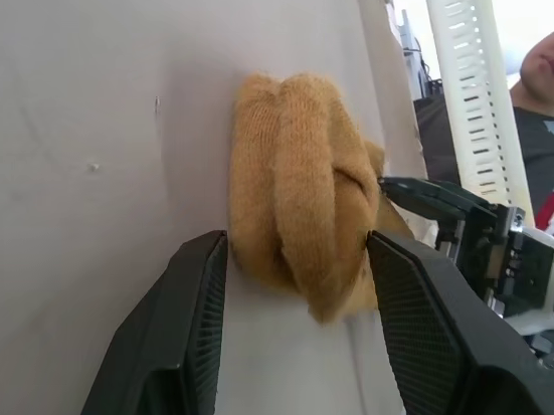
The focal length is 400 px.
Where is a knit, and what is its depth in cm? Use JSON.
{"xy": [306, 199], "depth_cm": 9.1}
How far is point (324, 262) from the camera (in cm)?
9.9
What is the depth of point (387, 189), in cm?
20.7
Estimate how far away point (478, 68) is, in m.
0.327
